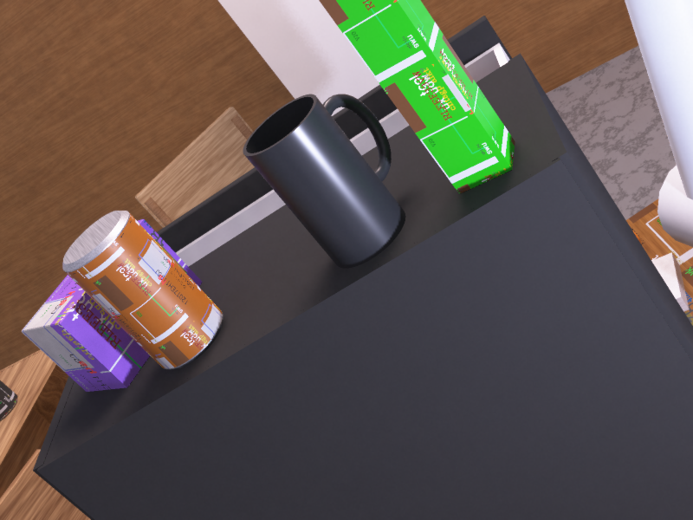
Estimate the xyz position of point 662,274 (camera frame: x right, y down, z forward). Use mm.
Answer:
(421, 19, 1286)

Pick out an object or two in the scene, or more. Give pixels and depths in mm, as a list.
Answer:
- can (144, 289): 732 mm

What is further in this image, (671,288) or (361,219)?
(671,288)

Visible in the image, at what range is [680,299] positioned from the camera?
1.236m

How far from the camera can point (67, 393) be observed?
2.880ft

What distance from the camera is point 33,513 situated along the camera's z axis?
1.474 meters

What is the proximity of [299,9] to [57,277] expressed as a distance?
3.132 meters

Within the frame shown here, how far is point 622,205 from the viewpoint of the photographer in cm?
290.7

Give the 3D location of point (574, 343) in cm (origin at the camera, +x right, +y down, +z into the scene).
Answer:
(17.3, 6.3, 73.1)

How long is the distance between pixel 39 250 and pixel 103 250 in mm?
4164

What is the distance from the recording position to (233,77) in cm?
393.0

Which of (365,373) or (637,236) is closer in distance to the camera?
(365,373)

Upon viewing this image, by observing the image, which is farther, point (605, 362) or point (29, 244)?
point (29, 244)

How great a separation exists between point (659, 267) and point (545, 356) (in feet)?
2.059

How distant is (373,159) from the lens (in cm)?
84.4

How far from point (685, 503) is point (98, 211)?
394.3cm

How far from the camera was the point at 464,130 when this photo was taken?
666 millimetres

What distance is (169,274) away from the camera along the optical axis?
0.746 m
